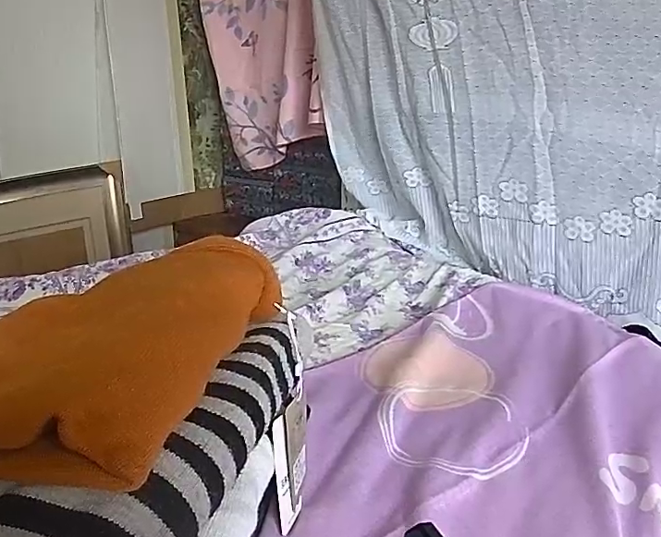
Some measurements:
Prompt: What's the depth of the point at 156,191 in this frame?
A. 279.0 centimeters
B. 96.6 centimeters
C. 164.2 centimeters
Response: C

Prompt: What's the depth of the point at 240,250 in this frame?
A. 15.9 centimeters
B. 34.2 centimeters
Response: B

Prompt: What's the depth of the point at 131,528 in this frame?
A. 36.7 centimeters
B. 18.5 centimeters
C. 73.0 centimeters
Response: B

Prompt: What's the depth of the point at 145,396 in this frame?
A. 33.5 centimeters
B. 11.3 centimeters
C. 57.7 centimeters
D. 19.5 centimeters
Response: D

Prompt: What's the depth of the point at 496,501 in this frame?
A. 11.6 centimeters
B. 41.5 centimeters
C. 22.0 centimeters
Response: B

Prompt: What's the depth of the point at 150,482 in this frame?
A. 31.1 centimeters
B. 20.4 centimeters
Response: B

